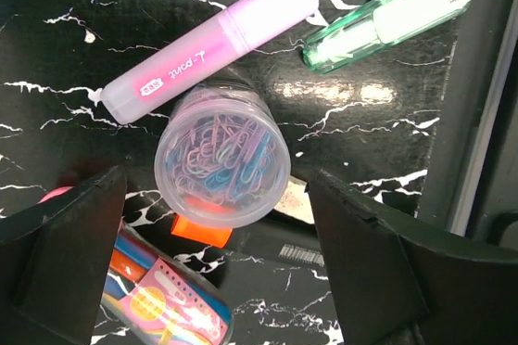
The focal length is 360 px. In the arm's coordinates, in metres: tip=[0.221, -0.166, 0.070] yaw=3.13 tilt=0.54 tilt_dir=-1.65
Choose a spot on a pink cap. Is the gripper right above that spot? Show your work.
Pink cap: at (286, 0)
Where the gripper would land: (217, 166)
Error right in the image ≈ 0.032 m
Error up in the image ≈ 0.070 m
Image right, in the arm's axes = (cos(yaw), sin(yaw)) = (cos(3.13), sin(3.13)) = (-1.000, 0.012)
Image up, in the arm's axes = (-sin(yaw), cos(yaw)) = (-0.012, -1.000)
Move = error right × image right + error up × image up = 0.032 × (-1.000, 0.012) + 0.070 × (-0.012, -1.000) = (-0.033, -0.070) m
New position = tip + move = (0.221, -0.166) + (-0.033, -0.070) = (0.188, -0.236) m
Distance to move = √((-0.033)² + (-0.070)²) = 0.077 m
Lined up (within 0.02 m)? 0.077 ≥ 0.02, so no
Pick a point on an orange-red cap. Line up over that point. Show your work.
Orange-red cap: at (185, 229)
Where the gripper would land: (217, 166)
Error right in the image ≈ -0.017 m
Error up in the image ≈ -0.056 m
Image right, in the arm's axes = (cos(yaw), sin(yaw)) = (cos(3.13), sin(3.13)) = (-1.000, 0.012)
Image up, in the arm's axes = (-sin(yaw), cos(yaw)) = (-0.012, -1.000)
Move = error right × image right + error up × image up = -0.017 × (-1.000, 0.012) + (-0.056) × (-0.012, -1.000) = (0.018, 0.056) m
New position = tip + move = (0.221, -0.166) + (0.018, 0.056) = (0.239, -0.110) m
Distance to move = √(0.018² + 0.056²) = 0.059 m
Lined up before moving (within 0.02 m)? 0.059 ≥ 0.02, so no
